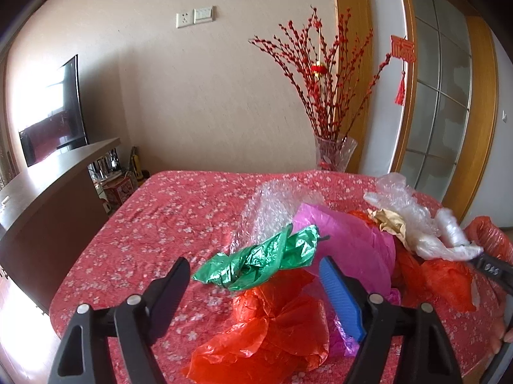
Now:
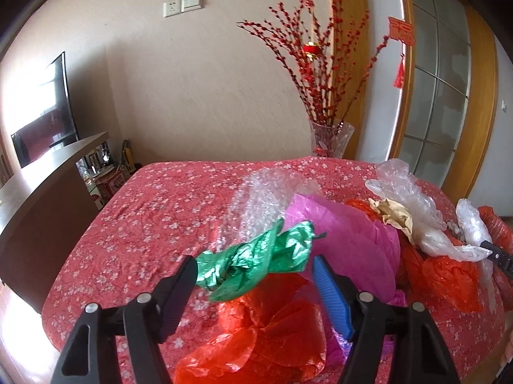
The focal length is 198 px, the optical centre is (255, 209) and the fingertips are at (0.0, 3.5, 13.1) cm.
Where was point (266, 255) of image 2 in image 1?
[278, 253]
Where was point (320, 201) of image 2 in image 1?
[324, 210]
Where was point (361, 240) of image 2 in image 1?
[360, 244]
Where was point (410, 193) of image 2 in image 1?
[406, 203]
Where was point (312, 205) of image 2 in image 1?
[317, 213]
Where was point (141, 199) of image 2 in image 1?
[155, 204]
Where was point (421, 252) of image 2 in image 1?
[417, 257]
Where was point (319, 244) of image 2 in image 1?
[323, 246]
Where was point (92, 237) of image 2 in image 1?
[106, 237]
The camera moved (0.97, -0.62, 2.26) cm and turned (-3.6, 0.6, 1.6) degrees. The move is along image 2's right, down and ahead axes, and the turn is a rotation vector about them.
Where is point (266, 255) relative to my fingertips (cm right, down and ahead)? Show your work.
Same point in image 1: (278, 253)
Lens distortion: too large to triangulate
Depth by eye ≈ 13.1 cm
Right of the camera = (x − centre x) × depth ÷ focal length = (266 − 255) × 13.1 ÷ 198 = 0.7 cm
Down from the camera = (y − centre y) × depth ÷ focal length = (255 − 209) × 13.1 ÷ 198 = 3.0 cm
From the fingertips = (right, down, depth) − fingertips = (0.7, 3.0, 13.1) − (0.0, 3.5, 13.1) = (0.7, -0.5, 0.0) cm
Would the fingertips close on that exact spot? yes
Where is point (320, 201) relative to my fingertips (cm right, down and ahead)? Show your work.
Same point in image 1: (324, 210)
Lens distortion: small
Corrected for the turn = (324, 210) rotated by (3.6, -0.6, -1.6) degrees = (322, 196)
Shift in y = 196 − 201 = -5 px, too small to triangulate
Depth by eye ≈ 17.6 cm
Right of the camera ≈ 6.0 cm
Down from the camera ≈ -0.8 cm
From the fingertips = (right, down, depth) − fingertips = (6.0, -0.8, 17.6) − (0.0, 3.5, 13.1) = (6.0, -4.3, 4.5) cm
Would the fingertips close on that exact spot? no
